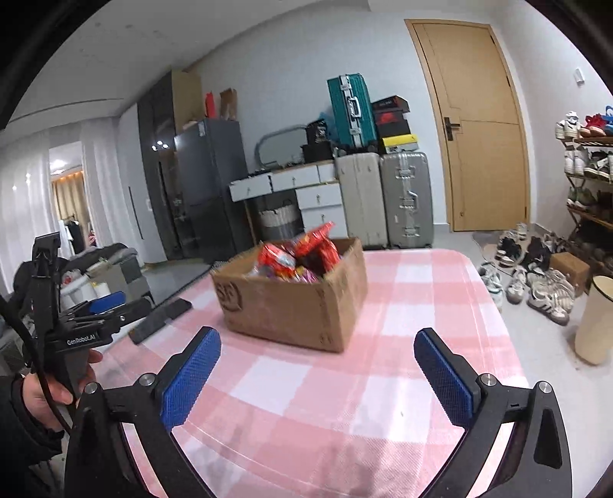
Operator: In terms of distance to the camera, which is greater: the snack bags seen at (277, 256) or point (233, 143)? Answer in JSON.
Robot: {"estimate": "point (233, 143)"}
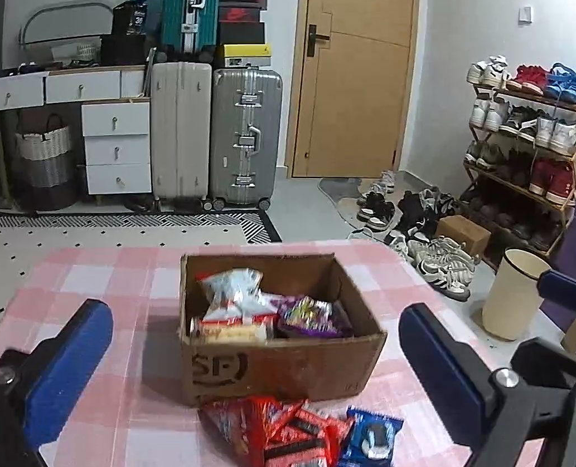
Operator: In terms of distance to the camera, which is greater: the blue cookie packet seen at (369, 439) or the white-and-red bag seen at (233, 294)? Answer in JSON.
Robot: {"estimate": "white-and-red bag"}
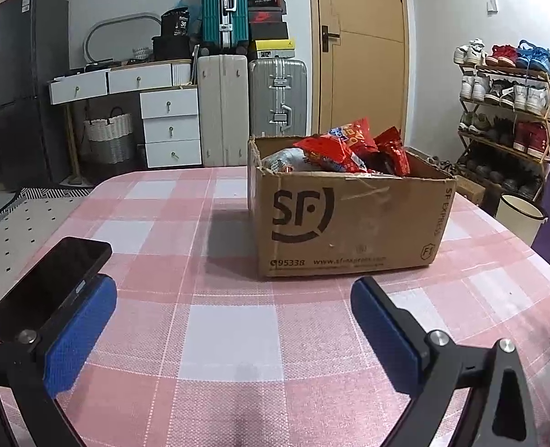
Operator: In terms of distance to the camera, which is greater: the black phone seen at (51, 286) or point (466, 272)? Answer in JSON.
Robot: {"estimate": "point (466, 272)"}
